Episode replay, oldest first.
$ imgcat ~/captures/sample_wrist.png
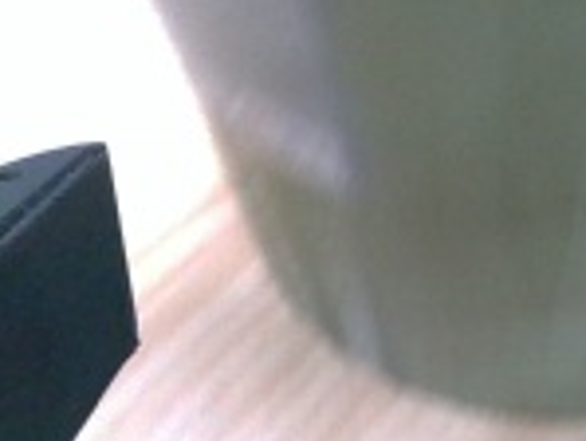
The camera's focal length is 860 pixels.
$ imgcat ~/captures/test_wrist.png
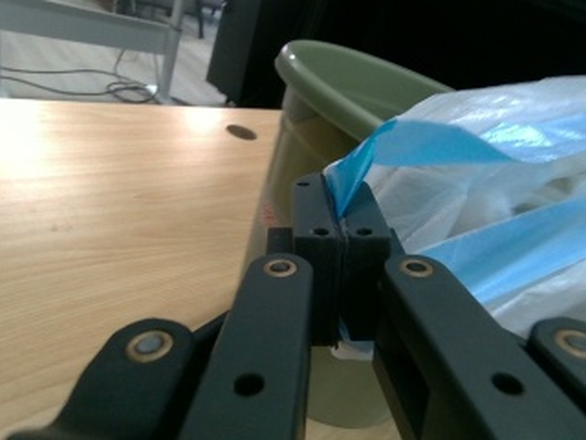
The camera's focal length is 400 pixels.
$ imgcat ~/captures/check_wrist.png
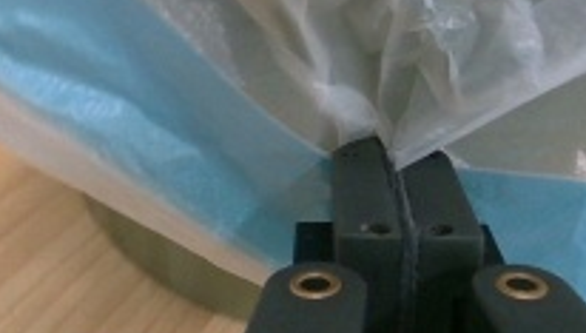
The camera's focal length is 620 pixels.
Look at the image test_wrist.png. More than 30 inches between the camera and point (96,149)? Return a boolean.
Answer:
false
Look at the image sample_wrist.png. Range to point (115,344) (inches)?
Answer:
The depth is 4.0 inches.
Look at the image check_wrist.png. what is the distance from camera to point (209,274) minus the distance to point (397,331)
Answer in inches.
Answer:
By about 3.8 inches.
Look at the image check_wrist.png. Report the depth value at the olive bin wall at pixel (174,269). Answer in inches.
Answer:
7.3 inches, roughly.
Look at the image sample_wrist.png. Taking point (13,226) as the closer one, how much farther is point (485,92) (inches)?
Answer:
by 0.8 inches
